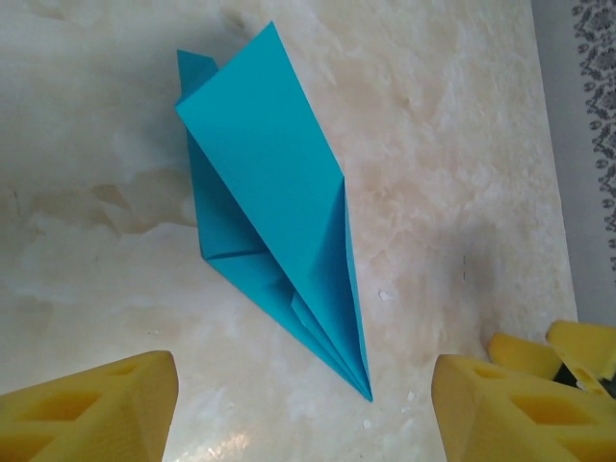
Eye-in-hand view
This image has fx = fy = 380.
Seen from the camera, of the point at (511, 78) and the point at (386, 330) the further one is the point at (511, 78).
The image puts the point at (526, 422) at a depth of 6.2 centimeters.
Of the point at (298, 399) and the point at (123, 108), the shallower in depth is the point at (123, 108).
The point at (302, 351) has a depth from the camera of 20.1 centimeters.
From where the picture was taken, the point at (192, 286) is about 16.5 centimeters away.
